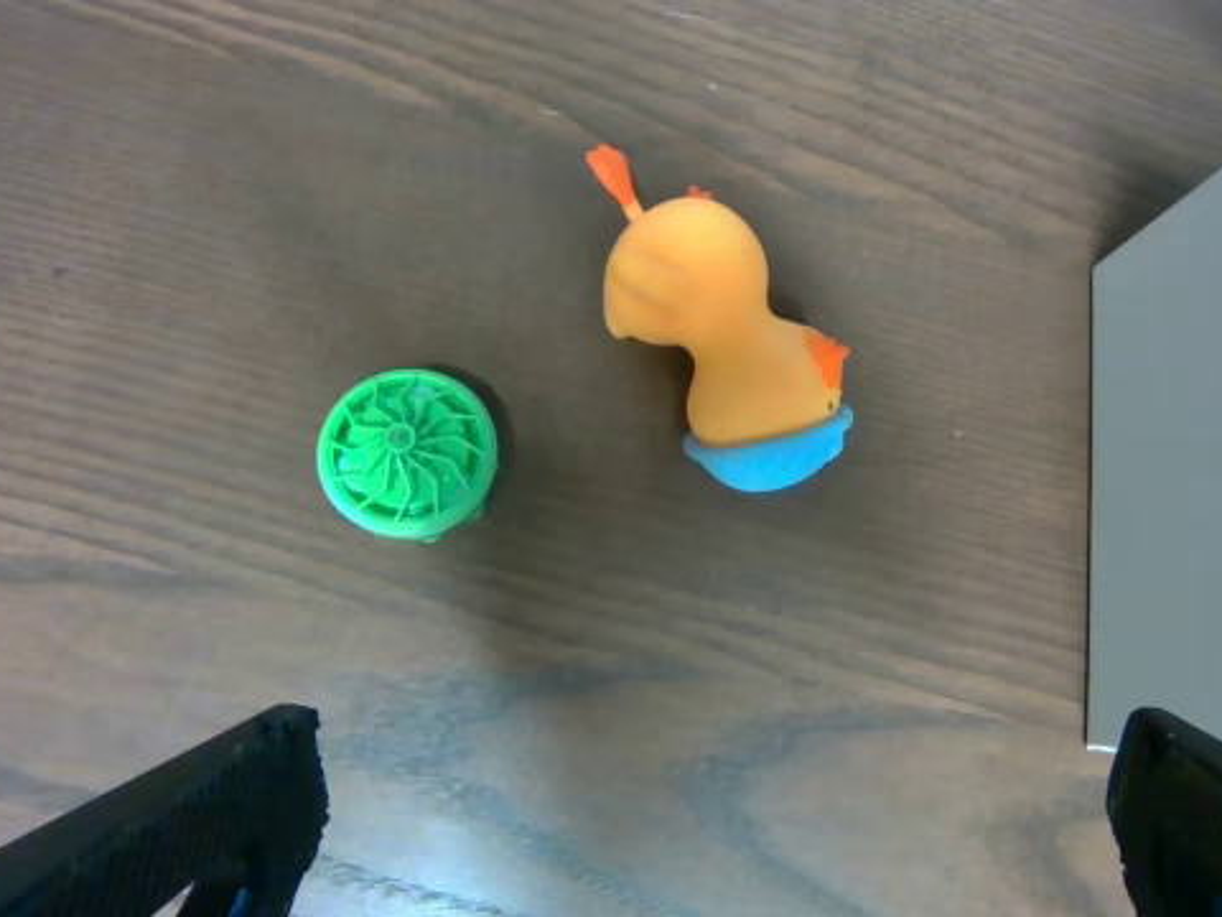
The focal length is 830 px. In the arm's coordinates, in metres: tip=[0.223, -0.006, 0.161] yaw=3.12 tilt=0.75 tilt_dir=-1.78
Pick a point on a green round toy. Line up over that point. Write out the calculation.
Green round toy: pixel (408, 431)
Spot straight below the gripper: (602, 713)
Gap right in the picture ≈ -0.063 m
Gap up in the picture ≈ 0.080 m
Picture right, in the arm's axes = (cos(yaw), sin(yaw)) = (cos(3.12), sin(3.12)) = (-1.000, 0.022)
Picture up, in the arm's axes = (-sin(yaw), cos(yaw)) = (-0.022, -1.000)
Move = gap right × picture right + gap up × picture up = -0.063 × (-1.000, 0.022) + 0.080 × (-0.022, -1.000) = (0.061, -0.081) m
Target = tip + move = (0.223, -0.006) + (0.061, -0.081) = (0.284, -0.087) m
Length of the move = √(0.061² + (-0.081)²) = 0.101 m
Lined up before the move (within 0.02 m)? 0.101 ≥ 0.02, so no
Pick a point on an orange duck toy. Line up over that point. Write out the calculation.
Orange duck toy: pixel (686, 276)
Spot straight below the gripper: (602, 713)
Gap right in the picture ≈ 0.016 m
Gap up in the picture ≈ 0.127 m
Picture right, in the arm's axes = (cos(yaw), sin(yaw)) = (cos(3.12), sin(3.12)) = (-1.000, 0.022)
Picture up, in the arm's axes = (-sin(yaw), cos(yaw)) = (-0.022, -1.000)
Move = gap right × picture right + gap up × picture up = 0.016 × (-1.000, 0.022) + 0.127 × (-0.022, -1.000) = (-0.019, -0.127) m
Target = tip + move = (0.223, -0.006) + (-0.019, -0.127) = (0.204, -0.133) m
Length of the move = √((-0.019)² + (-0.127)²) = 0.128 m
Lined up before the move (within 0.02 m)? 0.128 ≥ 0.02, so no
